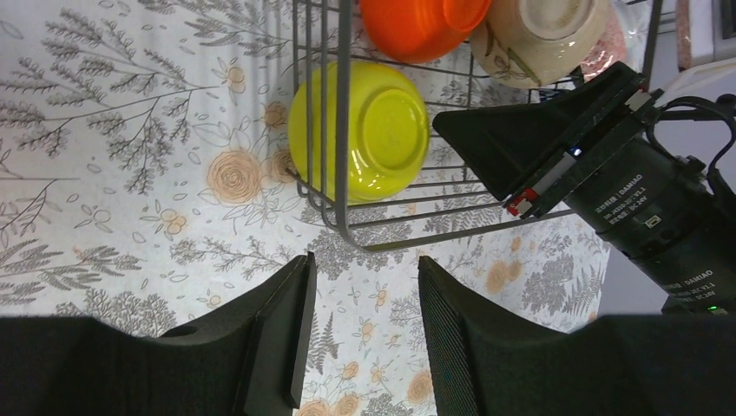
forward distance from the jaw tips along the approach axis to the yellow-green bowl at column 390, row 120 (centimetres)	13.2
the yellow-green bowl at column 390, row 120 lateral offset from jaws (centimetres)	right by 1.6
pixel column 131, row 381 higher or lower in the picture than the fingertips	lower
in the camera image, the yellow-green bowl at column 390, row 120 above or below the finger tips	above
